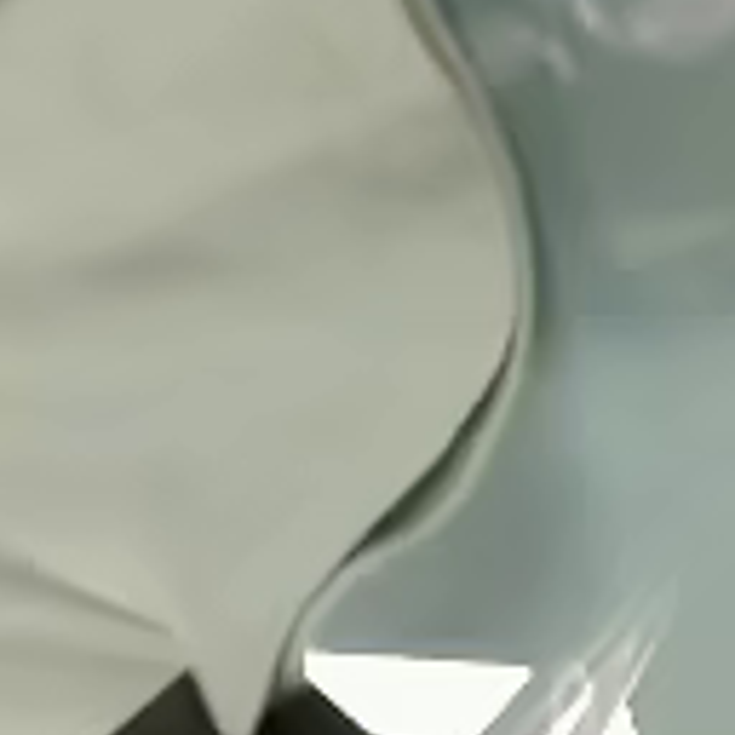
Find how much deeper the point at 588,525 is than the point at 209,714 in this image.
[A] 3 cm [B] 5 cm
B
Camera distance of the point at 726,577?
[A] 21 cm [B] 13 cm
A
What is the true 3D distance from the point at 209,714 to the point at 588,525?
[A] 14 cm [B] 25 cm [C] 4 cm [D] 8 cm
D
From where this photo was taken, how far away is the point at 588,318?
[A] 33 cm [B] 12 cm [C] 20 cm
C
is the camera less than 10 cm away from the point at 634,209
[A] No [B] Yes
A
